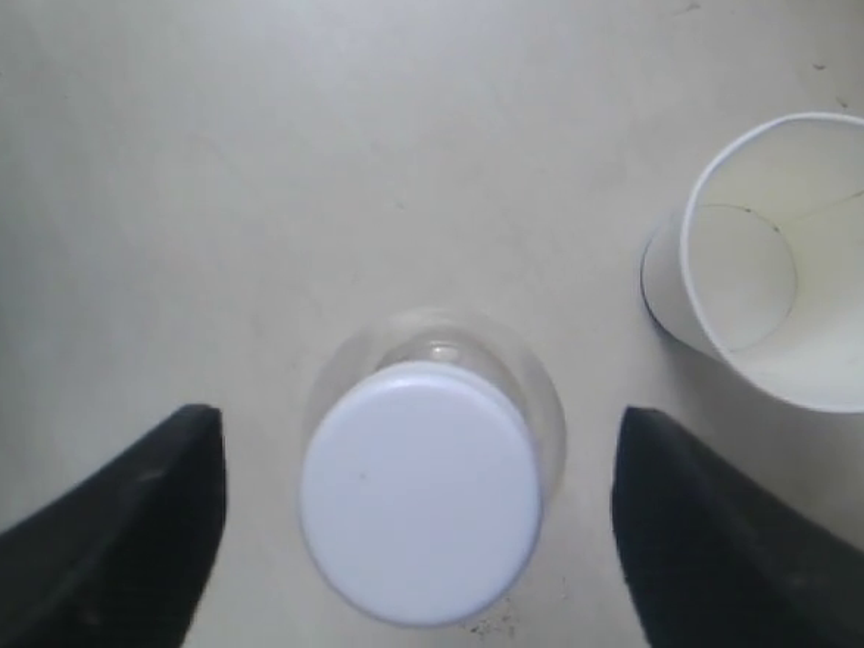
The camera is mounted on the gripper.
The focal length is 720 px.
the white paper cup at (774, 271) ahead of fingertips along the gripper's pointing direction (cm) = 14
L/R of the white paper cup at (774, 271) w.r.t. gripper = right
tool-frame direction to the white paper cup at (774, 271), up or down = down
